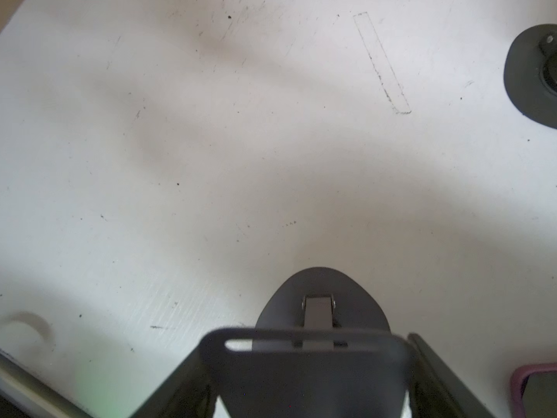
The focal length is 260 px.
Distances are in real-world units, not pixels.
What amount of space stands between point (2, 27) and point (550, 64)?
0.460m

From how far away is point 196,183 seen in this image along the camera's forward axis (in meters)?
0.201

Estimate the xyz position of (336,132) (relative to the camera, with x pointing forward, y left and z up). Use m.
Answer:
(0.191, -0.045, 0.054)

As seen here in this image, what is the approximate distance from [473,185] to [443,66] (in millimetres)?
92

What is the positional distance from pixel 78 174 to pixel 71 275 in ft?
0.231

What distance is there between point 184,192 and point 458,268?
0.195m

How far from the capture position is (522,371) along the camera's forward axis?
0.136m

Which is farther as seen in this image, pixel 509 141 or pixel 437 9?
pixel 437 9

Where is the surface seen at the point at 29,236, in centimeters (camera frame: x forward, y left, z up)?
(21.3, 17.9, -1.8)

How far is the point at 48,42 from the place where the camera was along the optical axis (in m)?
0.253

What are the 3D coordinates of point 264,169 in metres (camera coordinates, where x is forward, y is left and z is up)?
(0.195, 0.009, 0.028)

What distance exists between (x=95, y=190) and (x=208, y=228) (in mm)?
93

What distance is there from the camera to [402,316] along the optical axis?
158 millimetres

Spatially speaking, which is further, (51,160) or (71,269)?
(51,160)

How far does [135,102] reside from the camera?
0.225m

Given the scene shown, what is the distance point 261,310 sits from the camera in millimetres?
173

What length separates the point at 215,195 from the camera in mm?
196

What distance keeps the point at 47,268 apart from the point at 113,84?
140 mm

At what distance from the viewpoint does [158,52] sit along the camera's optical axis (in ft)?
0.764

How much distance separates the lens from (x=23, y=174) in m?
0.226

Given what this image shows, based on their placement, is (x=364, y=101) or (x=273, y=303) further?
(x=364, y=101)
